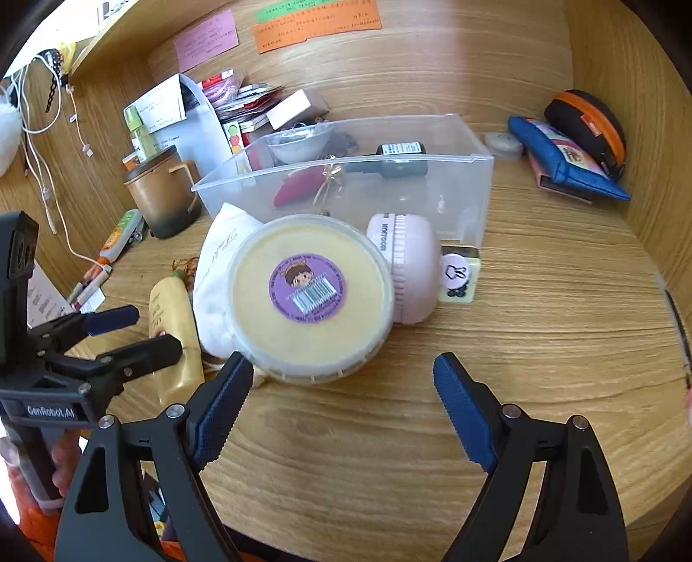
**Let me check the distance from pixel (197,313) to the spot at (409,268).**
13.3 cm

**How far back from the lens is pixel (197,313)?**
15.5 cm

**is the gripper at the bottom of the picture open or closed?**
it's open, with its two jaws spread wide apart.

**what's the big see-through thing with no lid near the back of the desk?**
a clear plastic box

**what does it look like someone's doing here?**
it looks like they're using hand-held grippers to tidy up or sort the things on a desk.

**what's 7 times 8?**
56

